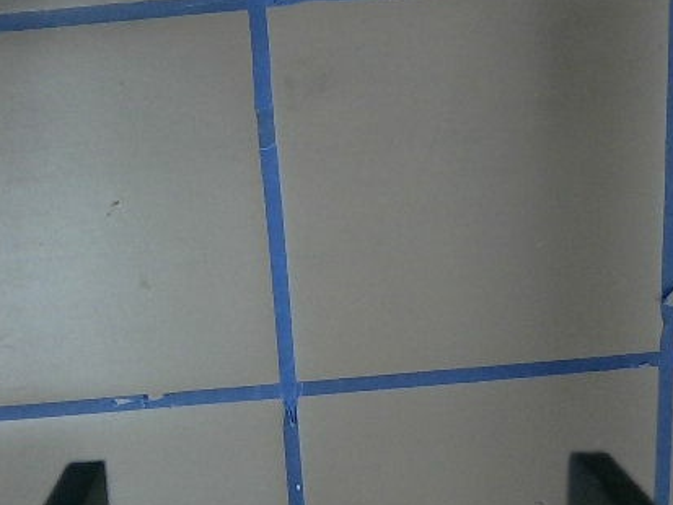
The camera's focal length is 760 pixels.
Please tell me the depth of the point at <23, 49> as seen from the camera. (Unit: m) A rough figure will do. About 0.41 m.
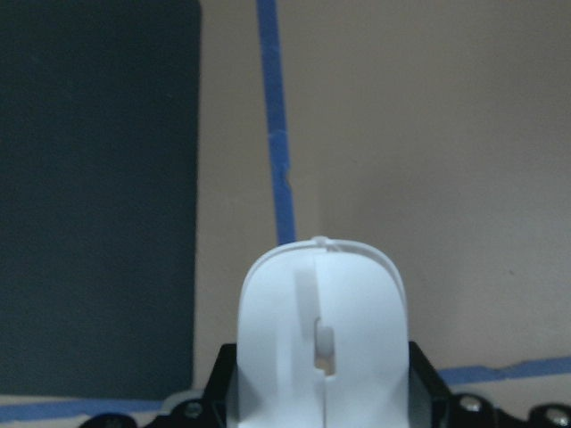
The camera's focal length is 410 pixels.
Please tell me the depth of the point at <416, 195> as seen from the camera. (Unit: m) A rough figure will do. About 0.22 m.
